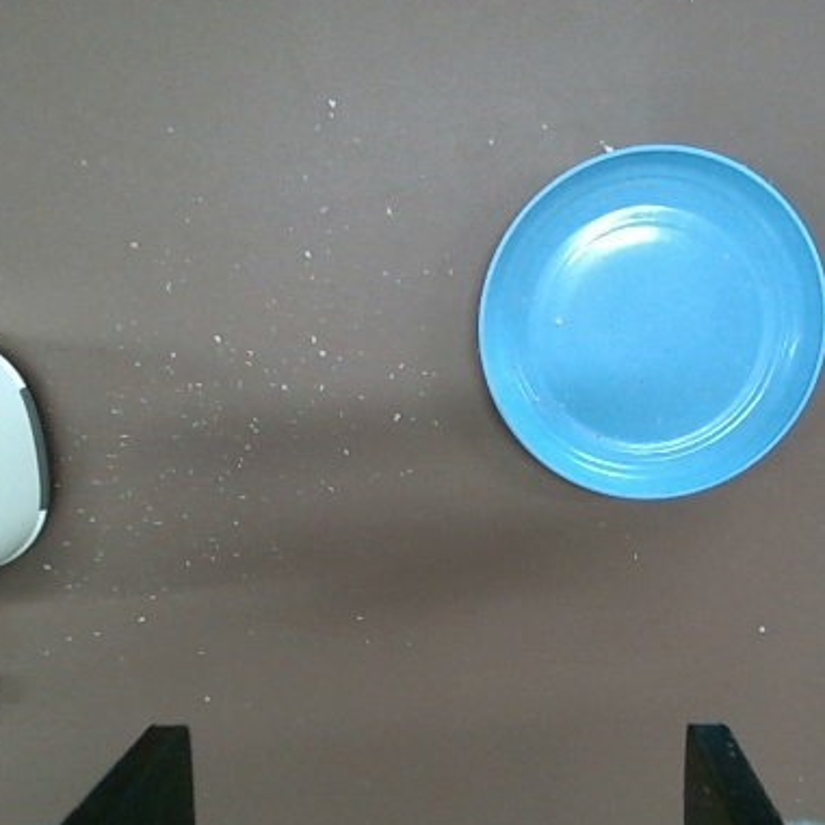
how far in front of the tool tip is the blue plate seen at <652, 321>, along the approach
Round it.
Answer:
~0.33 m.
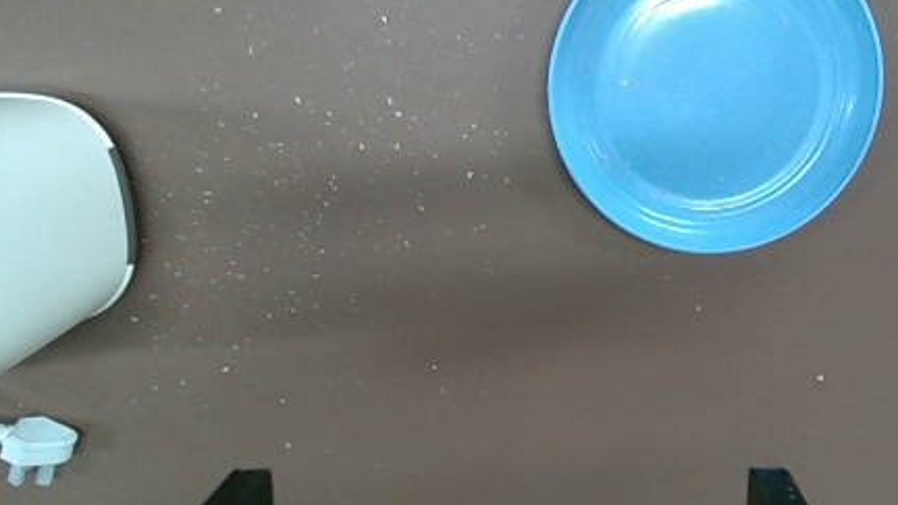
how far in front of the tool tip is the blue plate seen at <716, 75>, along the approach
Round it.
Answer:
~0.33 m.
